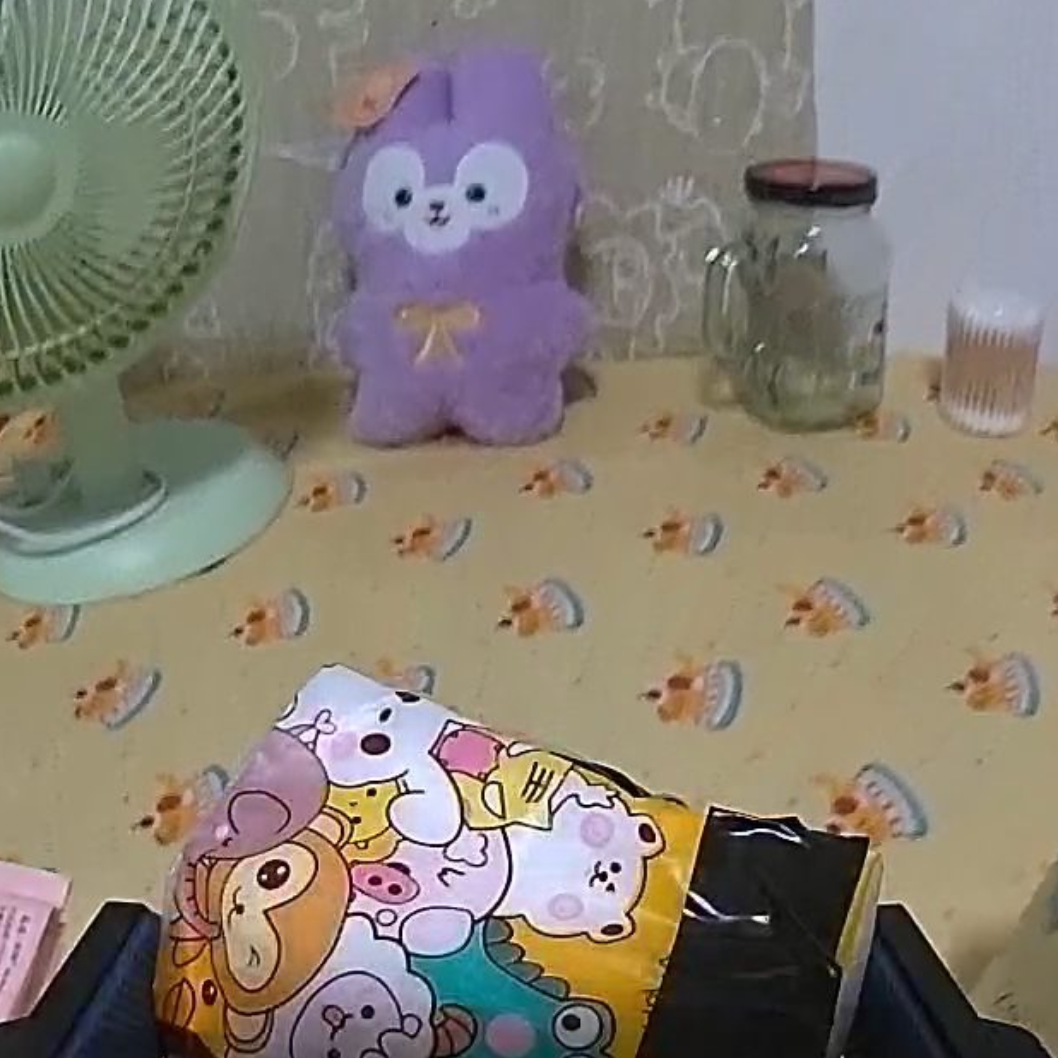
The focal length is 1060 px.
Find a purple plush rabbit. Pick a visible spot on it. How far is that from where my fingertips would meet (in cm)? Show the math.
Where the fingertips would meet: at (512, 935), depth ≈ 12.9 cm
Purple plush rabbit: at (451, 274), depth ≈ 52.8 cm
Forward = object depth - fingertip depth = 52.8 - 12.9 = 39.9 cm
Right of the fingertips ≈ -2.8 cm
Down from the fingertips ≈ -23.0 cm
Total distance = sqrt(forward^2 + right^2 + down^2) = sqrt(39.9^2 + (-2.8)^2 + (-23.0)^2) = 46.1 cm
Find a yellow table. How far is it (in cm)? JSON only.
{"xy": [855, 567], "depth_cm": 44.6}
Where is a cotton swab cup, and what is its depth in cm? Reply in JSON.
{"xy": [993, 363], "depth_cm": 52.5}
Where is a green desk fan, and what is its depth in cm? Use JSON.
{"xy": [16, 274], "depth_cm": 35.5}
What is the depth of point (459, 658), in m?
0.421
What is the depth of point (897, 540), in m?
0.461
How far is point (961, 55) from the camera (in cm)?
52.8
